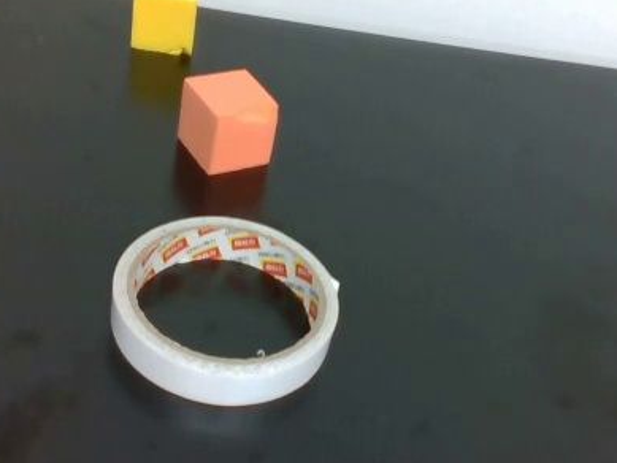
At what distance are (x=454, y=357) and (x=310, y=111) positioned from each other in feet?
0.644

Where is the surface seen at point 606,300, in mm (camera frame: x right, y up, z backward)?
(156, -36, -500)

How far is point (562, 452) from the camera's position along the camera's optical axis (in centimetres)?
41.2

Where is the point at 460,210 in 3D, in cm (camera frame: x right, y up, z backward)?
(8.4, 1.2, -53.1)

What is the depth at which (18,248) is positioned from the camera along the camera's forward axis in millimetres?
431

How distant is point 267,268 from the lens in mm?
454

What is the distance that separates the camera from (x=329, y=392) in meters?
0.407

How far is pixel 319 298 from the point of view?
1.405ft

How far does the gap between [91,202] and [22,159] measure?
43 millimetres

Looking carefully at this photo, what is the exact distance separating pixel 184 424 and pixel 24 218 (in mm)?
135

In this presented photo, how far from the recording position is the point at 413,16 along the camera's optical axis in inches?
27.33

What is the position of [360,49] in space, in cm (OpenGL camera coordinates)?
(3.5, 12.1, -64.3)

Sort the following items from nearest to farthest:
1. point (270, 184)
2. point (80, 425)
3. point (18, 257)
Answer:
point (80, 425) → point (18, 257) → point (270, 184)

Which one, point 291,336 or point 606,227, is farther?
point 606,227

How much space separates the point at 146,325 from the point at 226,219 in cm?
8.3

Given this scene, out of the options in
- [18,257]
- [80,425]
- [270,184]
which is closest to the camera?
[80,425]

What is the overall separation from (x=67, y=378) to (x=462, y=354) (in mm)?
178

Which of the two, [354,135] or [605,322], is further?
[354,135]

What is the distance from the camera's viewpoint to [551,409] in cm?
43.0

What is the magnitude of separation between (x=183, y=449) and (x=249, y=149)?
0.623ft

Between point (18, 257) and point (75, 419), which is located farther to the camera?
point (18, 257)

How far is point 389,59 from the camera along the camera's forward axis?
643mm

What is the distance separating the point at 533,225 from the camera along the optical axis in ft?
1.760
